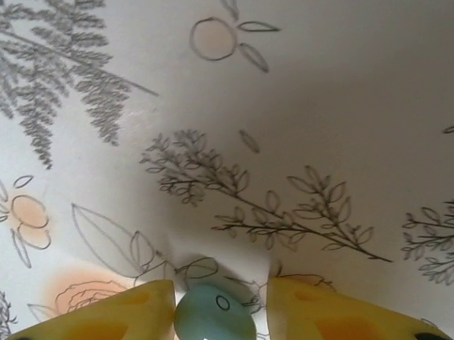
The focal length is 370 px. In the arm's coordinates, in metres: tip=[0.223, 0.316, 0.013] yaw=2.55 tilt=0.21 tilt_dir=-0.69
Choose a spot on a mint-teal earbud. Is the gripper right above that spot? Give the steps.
Mint-teal earbud: pixel (214, 330)
Where the gripper would land: (221, 295)
Gap right in the image ~ 0.000 m
Gap up in the image ~ -0.004 m
Image right, in the arm's axes = (cos(yaw), sin(yaw)) = (cos(2.55), sin(2.55)) = (-0.830, 0.558)
Image up, in the arm's axes = (-sin(yaw), cos(yaw)) = (-0.558, -0.830)
Move = gap right * image right + gap up * image up = 0.000 * (-0.830, 0.558) + (-0.004) * (-0.558, -0.830) = (0.002, 0.003) m
Target = tip + move = (0.223, 0.316) + (0.002, 0.003) = (0.225, 0.319) m
Distance to move = sqrt(0.002**2 + 0.003**2) = 0.004 m
Lined up (within 0.02 m)? 0.004 < 0.02, so yes
